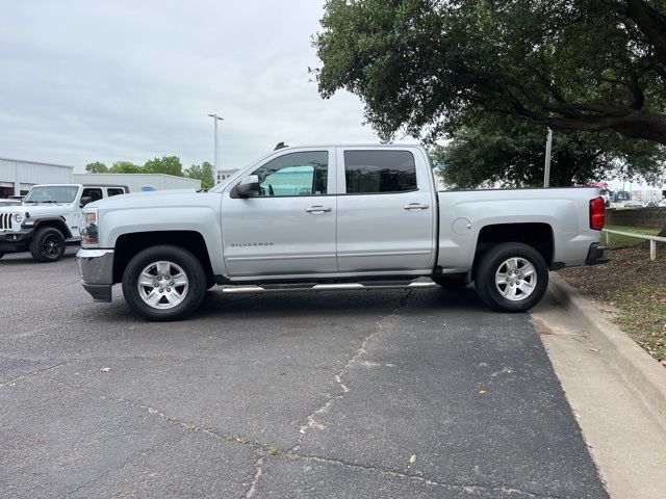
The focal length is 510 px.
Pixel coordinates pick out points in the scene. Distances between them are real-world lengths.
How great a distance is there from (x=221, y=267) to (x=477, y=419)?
349cm

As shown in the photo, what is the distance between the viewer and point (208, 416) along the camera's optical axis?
11.4 ft

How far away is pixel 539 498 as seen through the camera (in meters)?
2.55

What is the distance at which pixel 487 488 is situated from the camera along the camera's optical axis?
2.64 metres

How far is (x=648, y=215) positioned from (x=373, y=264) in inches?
859

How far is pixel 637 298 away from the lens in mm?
6270

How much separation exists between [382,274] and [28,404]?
3762 mm

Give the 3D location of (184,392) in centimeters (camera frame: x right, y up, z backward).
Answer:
(-112, -108, -388)

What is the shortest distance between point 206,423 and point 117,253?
10.8 ft

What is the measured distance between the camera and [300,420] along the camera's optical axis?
3395 millimetres

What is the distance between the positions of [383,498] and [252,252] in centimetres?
371

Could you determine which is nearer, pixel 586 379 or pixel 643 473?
pixel 643 473

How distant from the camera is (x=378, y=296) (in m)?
7.39

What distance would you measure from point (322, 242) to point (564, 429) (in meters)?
3.34

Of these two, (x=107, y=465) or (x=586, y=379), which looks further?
(x=586, y=379)

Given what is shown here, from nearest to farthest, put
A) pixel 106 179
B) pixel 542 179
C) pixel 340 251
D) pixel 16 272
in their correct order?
pixel 340 251, pixel 16 272, pixel 542 179, pixel 106 179

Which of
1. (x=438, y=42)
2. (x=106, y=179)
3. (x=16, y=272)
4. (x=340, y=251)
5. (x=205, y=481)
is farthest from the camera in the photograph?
(x=106, y=179)

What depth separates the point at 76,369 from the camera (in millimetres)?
4410

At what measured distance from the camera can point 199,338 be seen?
530 cm

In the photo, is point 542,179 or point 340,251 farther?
point 542,179

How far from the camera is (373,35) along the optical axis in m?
8.91

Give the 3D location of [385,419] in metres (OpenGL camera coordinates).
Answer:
(0.35, -1.13, -3.40)

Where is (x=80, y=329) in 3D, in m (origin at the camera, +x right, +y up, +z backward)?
(-2.84, -0.90, -5.77)
